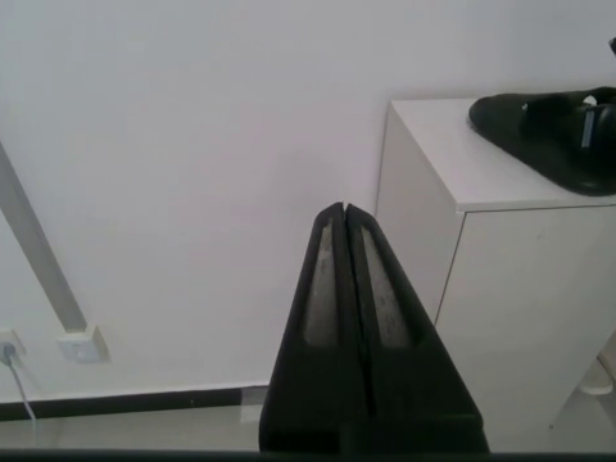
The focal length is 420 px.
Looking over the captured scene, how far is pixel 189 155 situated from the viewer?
619 millimetres

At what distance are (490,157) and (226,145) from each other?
36.0 cm

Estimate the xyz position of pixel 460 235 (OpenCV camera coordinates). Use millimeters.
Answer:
(141, 4, 387)

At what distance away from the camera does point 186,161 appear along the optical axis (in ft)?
2.04

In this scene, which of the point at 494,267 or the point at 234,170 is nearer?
the point at 494,267

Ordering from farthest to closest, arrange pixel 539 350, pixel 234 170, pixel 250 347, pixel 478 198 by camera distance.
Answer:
pixel 250 347
pixel 234 170
pixel 539 350
pixel 478 198

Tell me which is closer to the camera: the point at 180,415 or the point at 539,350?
the point at 539,350

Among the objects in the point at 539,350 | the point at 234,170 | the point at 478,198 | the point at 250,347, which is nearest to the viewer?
the point at 478,198

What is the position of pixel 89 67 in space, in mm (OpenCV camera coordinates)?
(-280, -210, 540)

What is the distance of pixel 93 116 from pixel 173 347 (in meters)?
0.48

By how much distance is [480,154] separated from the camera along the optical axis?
445mm

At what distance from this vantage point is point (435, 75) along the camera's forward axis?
1.923ft

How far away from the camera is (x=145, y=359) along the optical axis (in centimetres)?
86.8

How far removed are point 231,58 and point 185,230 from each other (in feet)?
0.93

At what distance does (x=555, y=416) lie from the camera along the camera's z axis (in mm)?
653

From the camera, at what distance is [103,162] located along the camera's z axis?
0.61m

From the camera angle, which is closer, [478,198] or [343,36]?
[478,198]

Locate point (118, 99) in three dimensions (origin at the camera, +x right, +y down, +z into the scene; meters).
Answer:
(-0.253, -0.177, 0.565)

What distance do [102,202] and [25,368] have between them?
0.46 meters

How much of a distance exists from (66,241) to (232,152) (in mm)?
321

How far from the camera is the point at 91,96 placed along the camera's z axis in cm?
56.0

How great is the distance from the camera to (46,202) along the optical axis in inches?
25.31

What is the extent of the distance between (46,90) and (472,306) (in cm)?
59.3
